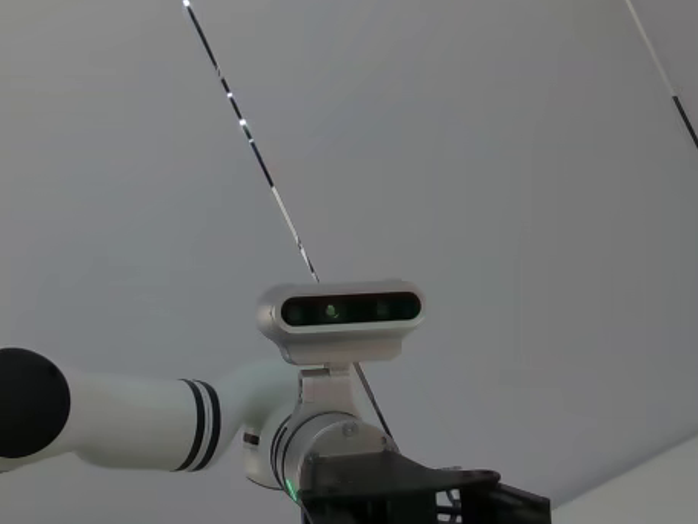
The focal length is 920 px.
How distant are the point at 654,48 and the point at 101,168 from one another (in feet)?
1.86

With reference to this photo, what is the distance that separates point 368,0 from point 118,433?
550mm

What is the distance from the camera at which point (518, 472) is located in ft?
3.10

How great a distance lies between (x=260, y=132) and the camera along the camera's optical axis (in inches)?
35.92

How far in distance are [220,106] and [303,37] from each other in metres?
0.11

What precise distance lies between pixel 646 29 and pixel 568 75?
0.09m

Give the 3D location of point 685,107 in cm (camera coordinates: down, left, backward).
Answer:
(-15.6, -33.8, -95.0)

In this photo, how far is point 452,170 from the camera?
938mm

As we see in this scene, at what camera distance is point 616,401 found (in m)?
0.96

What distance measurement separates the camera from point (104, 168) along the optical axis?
88.6 cm

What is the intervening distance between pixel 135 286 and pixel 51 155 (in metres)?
0.15

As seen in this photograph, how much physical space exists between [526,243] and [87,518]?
506 millimetres

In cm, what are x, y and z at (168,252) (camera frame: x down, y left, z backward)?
(-0.9, 17.6, -89.8)

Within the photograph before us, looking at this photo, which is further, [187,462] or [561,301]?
[561,301]

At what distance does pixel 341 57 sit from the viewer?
3.021ft

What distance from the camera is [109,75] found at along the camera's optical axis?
34.88 inches

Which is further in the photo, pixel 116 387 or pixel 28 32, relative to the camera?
pixel 28 32

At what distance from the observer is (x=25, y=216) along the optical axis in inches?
34.32

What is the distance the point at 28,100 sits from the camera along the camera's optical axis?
872mm

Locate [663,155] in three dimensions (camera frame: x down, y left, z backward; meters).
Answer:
(-0.109, -0.320, -0.958)

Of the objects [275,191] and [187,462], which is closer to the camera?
[187,462]
